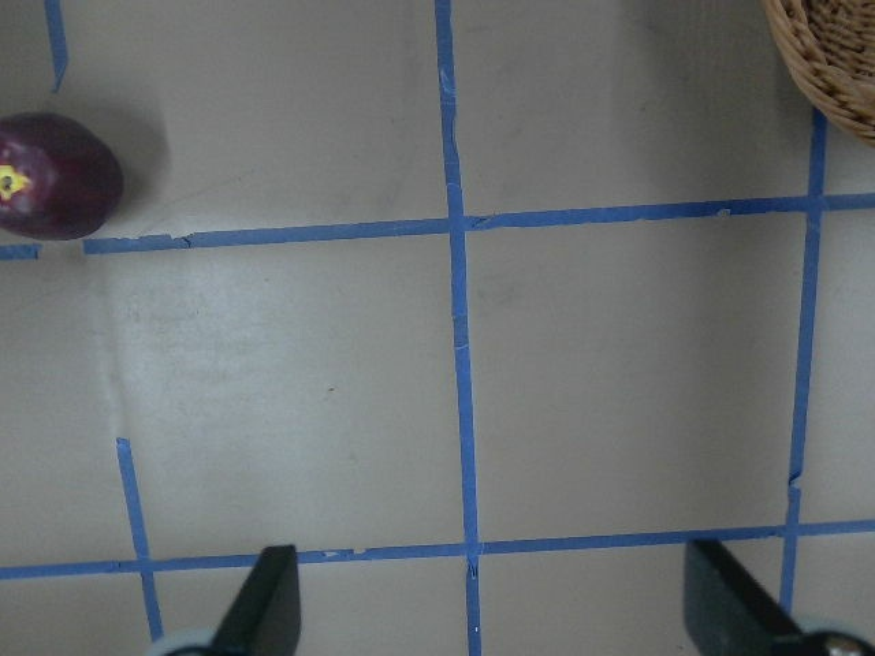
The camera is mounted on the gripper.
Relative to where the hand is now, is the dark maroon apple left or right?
left
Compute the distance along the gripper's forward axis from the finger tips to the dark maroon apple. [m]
approx. 0.203 metres
